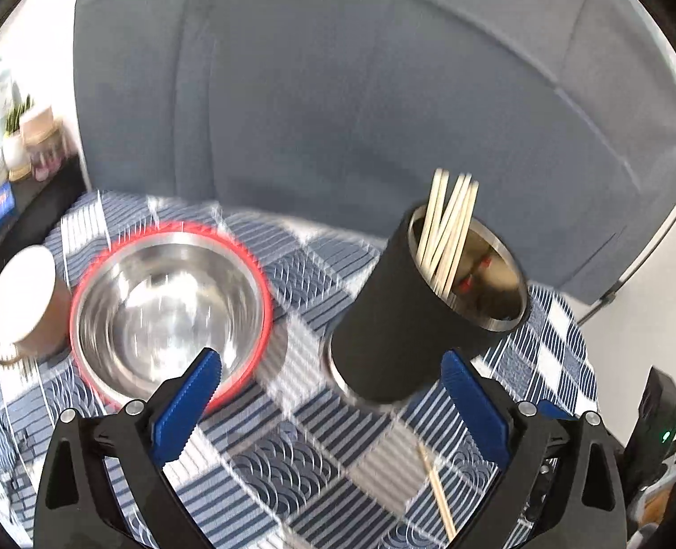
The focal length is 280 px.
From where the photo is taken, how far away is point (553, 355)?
36.6 cm

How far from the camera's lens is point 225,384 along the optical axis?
161 mm

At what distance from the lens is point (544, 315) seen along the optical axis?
416mm

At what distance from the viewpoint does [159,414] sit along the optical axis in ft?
0.200

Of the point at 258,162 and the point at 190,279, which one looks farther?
the point at 258,162

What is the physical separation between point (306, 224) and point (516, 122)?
303 millimetres

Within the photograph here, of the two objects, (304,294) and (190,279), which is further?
(304,294)

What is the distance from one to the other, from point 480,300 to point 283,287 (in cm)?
20.1

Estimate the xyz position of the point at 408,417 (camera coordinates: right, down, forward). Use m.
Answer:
(0.071, 0.143, 0.242)

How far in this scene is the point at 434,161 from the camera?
286mm

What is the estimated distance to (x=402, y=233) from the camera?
152 millimetres

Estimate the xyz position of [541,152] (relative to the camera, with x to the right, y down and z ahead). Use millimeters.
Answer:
(261, -155, 253)

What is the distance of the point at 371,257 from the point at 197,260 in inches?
8.68

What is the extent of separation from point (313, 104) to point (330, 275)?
19.6 centimetres

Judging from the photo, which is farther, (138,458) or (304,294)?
(304,294)

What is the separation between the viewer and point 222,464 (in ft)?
0.554

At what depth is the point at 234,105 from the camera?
233 millimetres
